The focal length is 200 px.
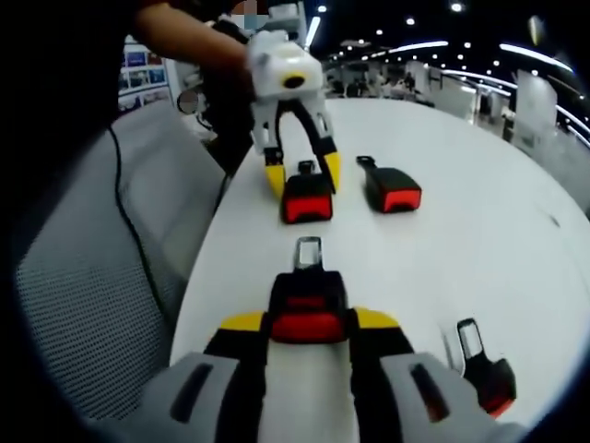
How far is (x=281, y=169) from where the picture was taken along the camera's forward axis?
0.215 meters

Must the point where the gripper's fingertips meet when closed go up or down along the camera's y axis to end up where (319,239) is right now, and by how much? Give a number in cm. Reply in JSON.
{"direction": "up", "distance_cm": 5.0}

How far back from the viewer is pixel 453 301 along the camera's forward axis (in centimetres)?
11.2

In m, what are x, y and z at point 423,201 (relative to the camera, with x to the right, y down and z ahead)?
(0.153, -0.031, 0.209)

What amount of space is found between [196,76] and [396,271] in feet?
8.539

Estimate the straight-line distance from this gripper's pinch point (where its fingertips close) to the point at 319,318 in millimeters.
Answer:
26

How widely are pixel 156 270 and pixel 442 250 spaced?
0.909 ft

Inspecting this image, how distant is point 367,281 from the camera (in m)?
0.143

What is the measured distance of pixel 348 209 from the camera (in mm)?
213

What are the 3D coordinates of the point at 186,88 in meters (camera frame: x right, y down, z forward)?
(-1.339, -1.612, 1.552)

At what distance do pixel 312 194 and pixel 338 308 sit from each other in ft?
0.398

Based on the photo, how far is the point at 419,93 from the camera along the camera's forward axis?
141.80 inches

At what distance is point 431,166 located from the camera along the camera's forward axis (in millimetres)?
280

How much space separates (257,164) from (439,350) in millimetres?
373

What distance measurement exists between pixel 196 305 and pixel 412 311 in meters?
0.173

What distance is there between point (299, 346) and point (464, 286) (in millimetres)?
144

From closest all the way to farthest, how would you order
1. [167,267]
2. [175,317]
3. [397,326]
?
1. [397,326]
2. [175,317]
3. [167,267]

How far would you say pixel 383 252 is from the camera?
6.36 inches

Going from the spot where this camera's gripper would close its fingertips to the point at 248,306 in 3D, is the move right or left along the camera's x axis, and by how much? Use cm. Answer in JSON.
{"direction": "left", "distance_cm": 4.5}

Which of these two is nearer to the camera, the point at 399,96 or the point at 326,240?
the point at 326,240

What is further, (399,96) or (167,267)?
(399,96)

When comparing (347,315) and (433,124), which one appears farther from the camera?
(433,124)

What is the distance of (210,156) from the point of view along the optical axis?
296 millimetres

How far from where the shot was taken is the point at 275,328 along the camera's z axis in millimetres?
105

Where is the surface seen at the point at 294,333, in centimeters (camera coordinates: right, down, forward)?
(-0.4, 6.4, 10.3)

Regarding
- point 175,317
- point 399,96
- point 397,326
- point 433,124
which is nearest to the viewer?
point 397,326

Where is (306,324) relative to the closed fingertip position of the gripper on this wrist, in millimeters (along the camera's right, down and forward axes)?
(-1, -5, -24)
